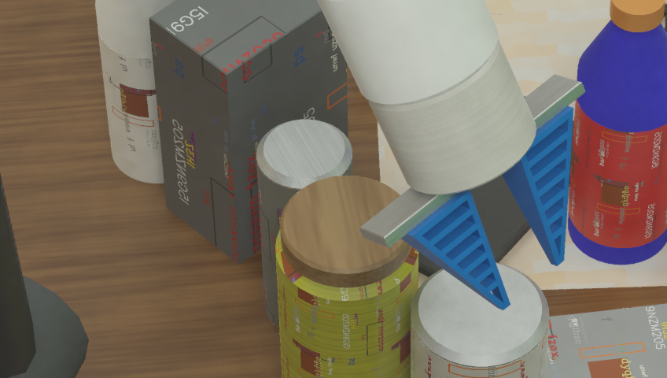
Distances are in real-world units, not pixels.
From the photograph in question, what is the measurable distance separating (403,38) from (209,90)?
0.421 metres

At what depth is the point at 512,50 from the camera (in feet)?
5.819

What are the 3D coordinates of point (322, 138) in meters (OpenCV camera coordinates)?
(-0.006, -0.028, 1.538)

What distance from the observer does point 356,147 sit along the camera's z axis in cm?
171.8

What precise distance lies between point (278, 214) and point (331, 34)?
119 millimetres

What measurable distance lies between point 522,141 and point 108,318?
1.613 feet

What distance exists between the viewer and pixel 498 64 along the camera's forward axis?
1182mm

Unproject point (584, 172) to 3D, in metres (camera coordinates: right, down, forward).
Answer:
(0.145, -0.010, 1.607)

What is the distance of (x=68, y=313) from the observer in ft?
4.798

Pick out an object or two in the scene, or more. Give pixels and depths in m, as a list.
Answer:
- box (236, 101): 1.559 m
- bottle (621, 138): 1.570 m

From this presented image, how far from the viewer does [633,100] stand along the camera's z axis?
155.0cm

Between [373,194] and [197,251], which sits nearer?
[373,194]

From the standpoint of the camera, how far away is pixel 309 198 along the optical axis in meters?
1.490

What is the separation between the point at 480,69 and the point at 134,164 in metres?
0.552

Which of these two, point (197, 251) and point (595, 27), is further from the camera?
point (595, 27)

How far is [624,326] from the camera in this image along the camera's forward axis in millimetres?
1595

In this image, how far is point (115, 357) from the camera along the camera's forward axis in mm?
1607
